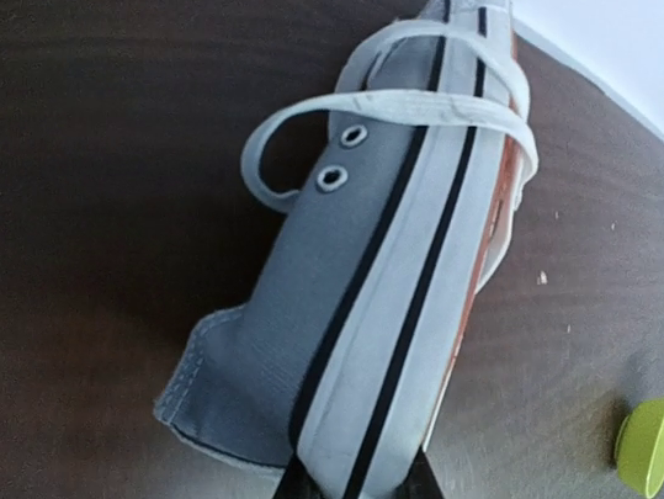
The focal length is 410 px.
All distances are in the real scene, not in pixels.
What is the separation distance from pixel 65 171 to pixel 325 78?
0.368ft

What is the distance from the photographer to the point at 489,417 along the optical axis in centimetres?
21.8

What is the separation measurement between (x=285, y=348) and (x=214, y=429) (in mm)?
37

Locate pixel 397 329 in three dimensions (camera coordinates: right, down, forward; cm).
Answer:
(1.3, 1.6, 8.2)

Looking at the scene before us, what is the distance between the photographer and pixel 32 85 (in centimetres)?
11.2

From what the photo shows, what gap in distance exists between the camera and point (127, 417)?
0.125 metres

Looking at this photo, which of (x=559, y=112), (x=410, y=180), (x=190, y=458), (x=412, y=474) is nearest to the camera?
(x=412, y=474)

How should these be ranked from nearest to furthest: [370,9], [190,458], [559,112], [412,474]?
[412,474] < [190,458] < [370,9] < [559,112]

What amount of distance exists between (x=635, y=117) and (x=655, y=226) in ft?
0.440

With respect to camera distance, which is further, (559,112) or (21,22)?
(559,112)

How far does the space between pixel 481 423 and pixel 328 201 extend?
18.1 cm

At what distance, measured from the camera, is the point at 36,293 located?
0.370 ft

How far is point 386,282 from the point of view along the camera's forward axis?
0.284 feet

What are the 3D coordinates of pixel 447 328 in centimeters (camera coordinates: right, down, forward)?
(2.4, 1.6, 8.3)

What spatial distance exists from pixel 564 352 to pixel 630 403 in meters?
0.196

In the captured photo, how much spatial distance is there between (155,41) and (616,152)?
0.402 m

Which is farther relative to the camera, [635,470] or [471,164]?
[635,470]

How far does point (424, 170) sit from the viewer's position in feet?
0.310

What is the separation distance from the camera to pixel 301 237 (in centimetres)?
9.7

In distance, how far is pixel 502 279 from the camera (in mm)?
225

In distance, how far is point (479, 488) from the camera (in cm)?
21.5

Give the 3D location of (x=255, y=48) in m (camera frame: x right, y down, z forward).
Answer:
(-0.032, -0.082, 0.155)

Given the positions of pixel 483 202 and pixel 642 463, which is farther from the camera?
pixel 642 463
